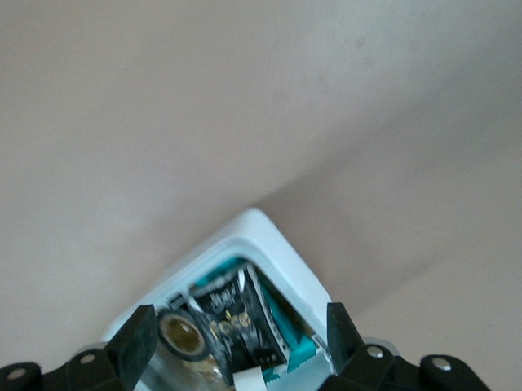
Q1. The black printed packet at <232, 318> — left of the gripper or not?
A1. Yep.

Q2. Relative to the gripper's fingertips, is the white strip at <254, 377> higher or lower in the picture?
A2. The white strip at <254, 377> is lower in the picture.

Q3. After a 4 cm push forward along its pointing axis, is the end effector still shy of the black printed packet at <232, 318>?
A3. Yep.

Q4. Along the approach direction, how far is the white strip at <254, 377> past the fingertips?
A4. Looking down the gripper's axis, the fingertips are behind the white strip at <254, 377> by 0.061 m.

